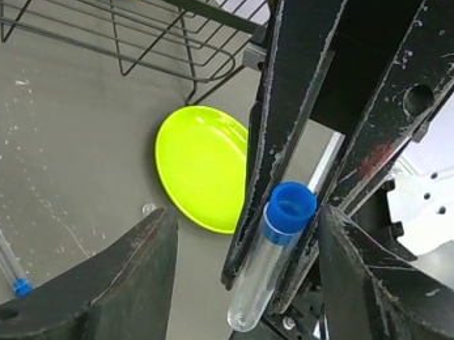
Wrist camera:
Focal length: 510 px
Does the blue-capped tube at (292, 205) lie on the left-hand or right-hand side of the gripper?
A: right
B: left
A

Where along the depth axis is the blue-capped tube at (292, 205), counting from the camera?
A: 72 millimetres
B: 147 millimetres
B

